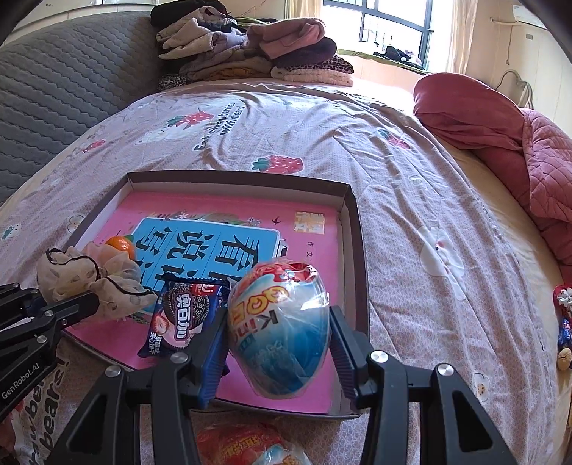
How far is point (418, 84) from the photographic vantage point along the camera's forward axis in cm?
53.5

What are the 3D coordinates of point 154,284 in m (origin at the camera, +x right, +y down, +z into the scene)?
(-0.115, 0.044, 0.177)

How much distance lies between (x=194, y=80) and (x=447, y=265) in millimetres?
1219

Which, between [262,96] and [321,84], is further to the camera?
[321,84]

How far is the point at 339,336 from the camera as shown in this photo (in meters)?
0.09

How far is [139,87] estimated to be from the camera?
0.79 m

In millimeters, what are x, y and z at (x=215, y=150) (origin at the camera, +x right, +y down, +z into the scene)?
(-113, -135, 351)

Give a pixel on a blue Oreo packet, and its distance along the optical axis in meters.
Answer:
(184, 314), 0.131 meters

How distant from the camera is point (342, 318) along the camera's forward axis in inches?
3.74

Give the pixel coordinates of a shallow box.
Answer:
(358, 253)

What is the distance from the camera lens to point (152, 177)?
262mm

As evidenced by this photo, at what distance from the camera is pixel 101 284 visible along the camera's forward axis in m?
0.12

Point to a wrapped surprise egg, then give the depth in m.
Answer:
(280,329), 0.081 m

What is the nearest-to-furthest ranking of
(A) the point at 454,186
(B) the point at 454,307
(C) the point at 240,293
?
(C) the point at 240,293, (B) the point at 454,307, (A) the point at 454,186

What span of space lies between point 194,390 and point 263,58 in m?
1.16

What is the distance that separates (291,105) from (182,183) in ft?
1.27

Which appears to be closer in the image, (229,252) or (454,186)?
(229,252)

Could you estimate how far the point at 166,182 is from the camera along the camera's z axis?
264mm

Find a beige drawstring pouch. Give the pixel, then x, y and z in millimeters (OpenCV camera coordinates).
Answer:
(89, 280), at (-146, 32, 124)

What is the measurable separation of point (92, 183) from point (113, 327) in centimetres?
29.4

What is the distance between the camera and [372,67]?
77.66 inches
